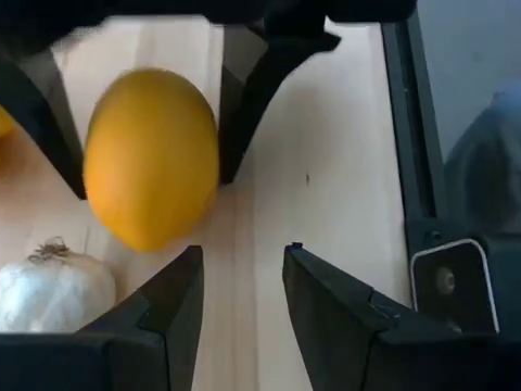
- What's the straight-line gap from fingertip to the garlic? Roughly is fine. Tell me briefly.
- Distance from the fingertips to the garlic: 7 cm.
